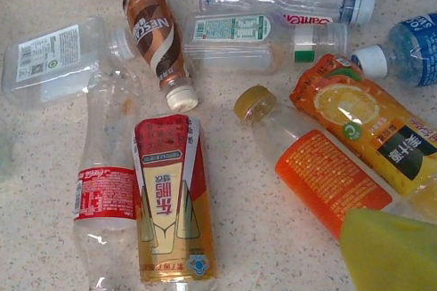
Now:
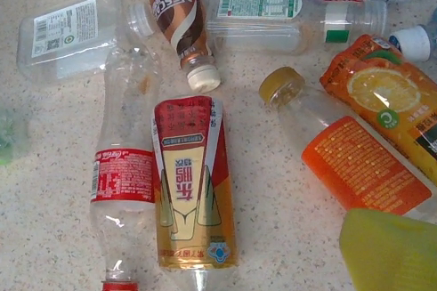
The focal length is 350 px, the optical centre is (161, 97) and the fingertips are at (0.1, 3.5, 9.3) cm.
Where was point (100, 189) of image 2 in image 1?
[82, 207]
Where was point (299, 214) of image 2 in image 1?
[276, 225]
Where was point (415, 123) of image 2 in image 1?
[375, 134]
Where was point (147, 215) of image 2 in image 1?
[129, 233]
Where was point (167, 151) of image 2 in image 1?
[147, 168]
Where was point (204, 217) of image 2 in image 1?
[183, 230]
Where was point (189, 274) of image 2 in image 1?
[170, 289]
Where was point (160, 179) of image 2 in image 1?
[141, 195]
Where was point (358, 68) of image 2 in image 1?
[322, 85]
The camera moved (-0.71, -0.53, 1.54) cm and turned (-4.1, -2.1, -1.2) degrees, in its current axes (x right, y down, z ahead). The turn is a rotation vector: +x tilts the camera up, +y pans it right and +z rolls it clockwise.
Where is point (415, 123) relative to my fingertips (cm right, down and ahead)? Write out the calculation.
In image 1: (375, 134)
Lens distortion: small
Corrected for the turn = (375, 134) rotated by (4.1, 2.1, 1.2) degrees = (391, 114)
Disparity in x = 391 - 415 = -24 px
Pixels from centre = 391 - 161 = 230 px
Depth = (focal length * move right - pixels from centre * move ahead) / disparity = (350 * (-0.71) - 230 * 1.54) / (-24) = (-248.5 - 354.2) / (-24) = -602.7 / (-24) = 25.1 cm
Right of the camera: about 18.5 cm
Down from the camera: about 1.8 cm
From the fingertips = (right, down, depth) - fingertips = (18.5, 1.8, 25.1) - (0.1, 3.5, 9.3) = (18.4, -1.7, 15.8) cm
Between the fingers? no
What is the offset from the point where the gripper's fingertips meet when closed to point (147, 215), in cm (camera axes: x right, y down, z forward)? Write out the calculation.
In image 1: (129, 233)
Lens distortion: small
Corrected for the turn = (129, 233) rotated by (4.1, 2.1, 1.2) degrees = (140, 204)
Disparity in y = 204 - 215 = -11 px
Pixels from centre = 204 - 97 = 107 px
Depth = (focal length * move down - pixels from centre * move ahead) / disparity = (350 * (-0.53) - 107 * 1.54) / (-11) = (-185.5 - 164.78) / (-11) = -350.28 / (-11) = 31.8 cm
Right of the camera = (x - centre x) * depth / focal length = (147 - 161) * 31.8 / 350 = -1.3 cm
Down from the camera = (y - centre y) * depth / focal length = (215 - 97) * 31.8 / 350 = 10.7 cm
From the fingertips = (right, down, depth) - fingertips = (-1.3, 10.7, 31.8) - (0.1, 3.5, 9.3) = (-1.4, 7.2, 22.5) cm
Between the fingers? no
